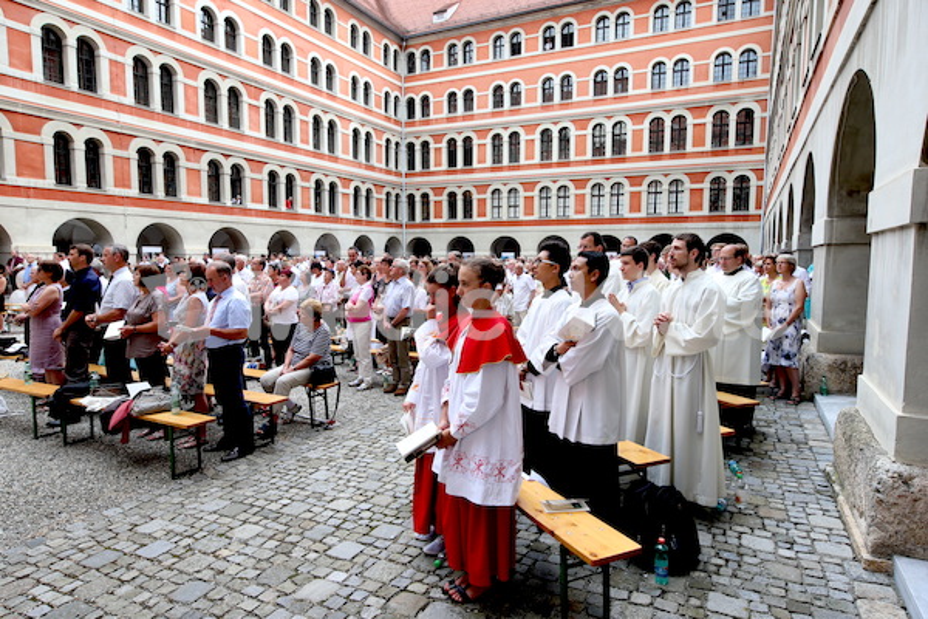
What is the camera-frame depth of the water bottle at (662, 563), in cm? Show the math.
Edge pixels: (661, 536), (661, 585)
True size across the view ≈ 33.1 cm
Size in the image = 585 − 536 = 49 px
Focal length ≈ 560 px
Distance = focal length × true size / size in the image = 560 × 33.1 / 49 = 378.3 cm
